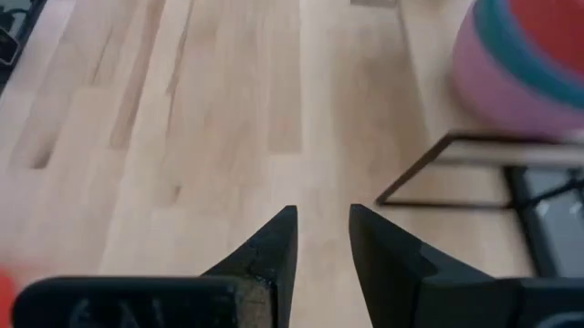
Looking at this shot, is the pink bowl at (520, 110) on the left side of the fingertips? Answer yes or no. No.
Should the robot move its gripper left or right to line up with the red bowl at (550, 18)? Right.
To reach the red bowl at (550, 18), which vertical direction in the picture must the pink bowl at (520, 110) travel? Up.
